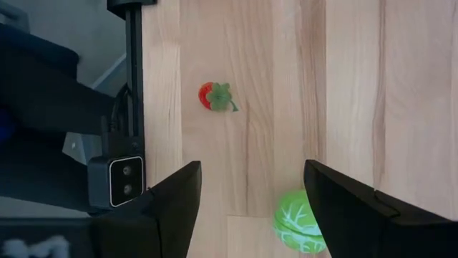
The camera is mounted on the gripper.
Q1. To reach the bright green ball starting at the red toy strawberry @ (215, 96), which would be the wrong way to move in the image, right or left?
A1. left

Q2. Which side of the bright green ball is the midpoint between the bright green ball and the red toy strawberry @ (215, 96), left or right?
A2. left

